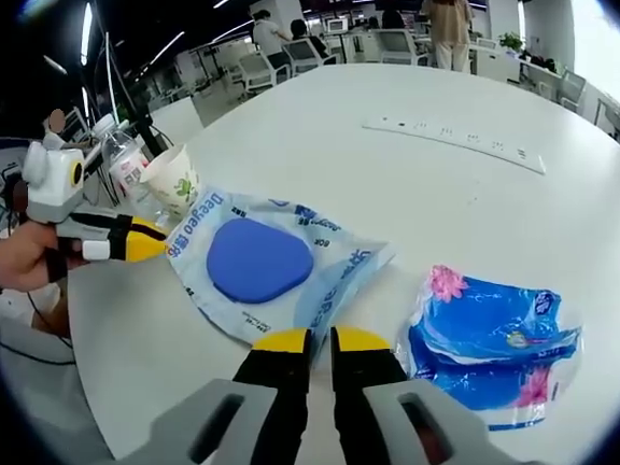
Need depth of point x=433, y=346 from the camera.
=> 9.6 centimetres
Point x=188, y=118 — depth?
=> 156.4 centimetres
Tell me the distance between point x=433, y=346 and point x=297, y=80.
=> 82.1 centimetres
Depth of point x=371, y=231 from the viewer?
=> 18.9 centimetres
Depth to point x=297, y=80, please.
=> 66.1 centimetres
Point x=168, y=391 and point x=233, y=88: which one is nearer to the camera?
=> Point x=168, y=391
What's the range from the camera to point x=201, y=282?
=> 18.6 centimetres
